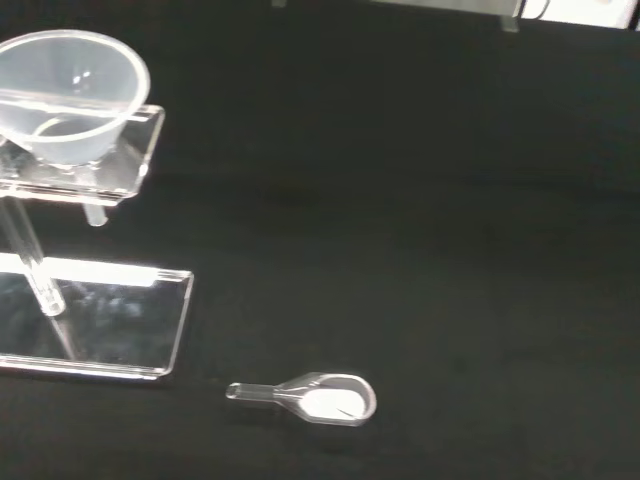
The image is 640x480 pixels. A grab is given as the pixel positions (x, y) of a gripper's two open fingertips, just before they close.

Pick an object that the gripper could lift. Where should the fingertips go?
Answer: [[329, 426], [348, 356]]

